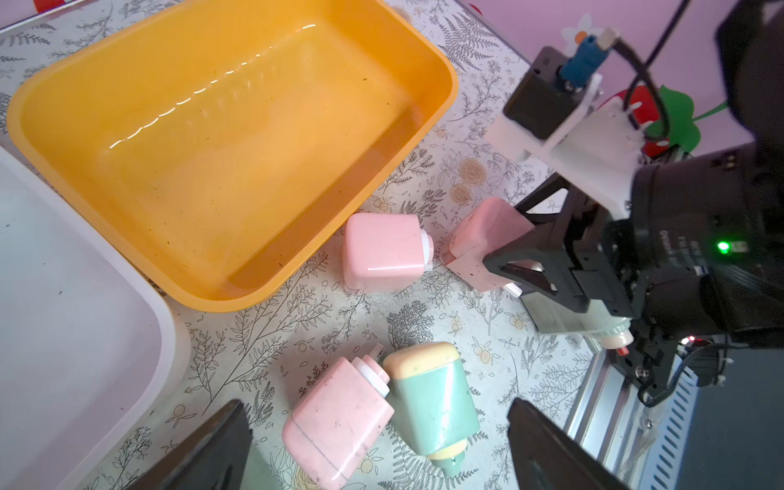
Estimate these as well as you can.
From the fingertips, the distance to the shallow white plastic tray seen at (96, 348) comes to 27.2 cm.
